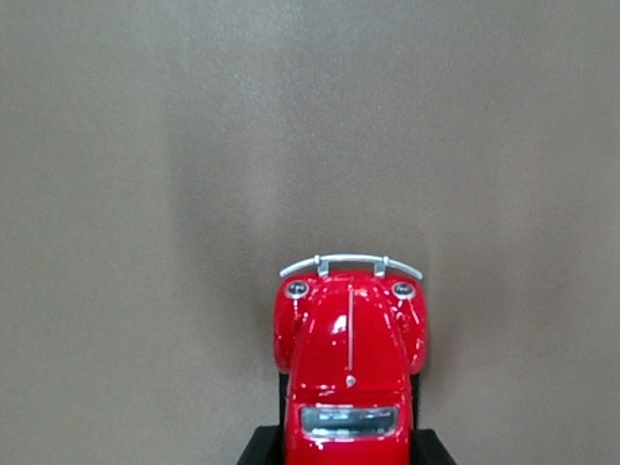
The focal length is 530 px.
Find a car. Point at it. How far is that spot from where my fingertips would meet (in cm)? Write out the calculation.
Where the fingertips would meet: pixel (349, 454), depth ≈ 16.4 cm
Car: pixel (349, 323), depth ≈ 13.6 cm
Ahead = object depth - fingertip depth = 13.6 - 16.4 = -2.8 cm
Right of the fingertips ≈ 0.2 cm
Down from the fingertips ≈ -4.5 cm
Distance = sqrt(ahead^2 + right^2 + down^2) = sqrt((-2.8)^2 + 0.2^2 + (-4.5)^2) = 5.3 cm
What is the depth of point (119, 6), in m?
0.156
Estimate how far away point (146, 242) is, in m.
0.163
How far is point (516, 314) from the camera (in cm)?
17.0
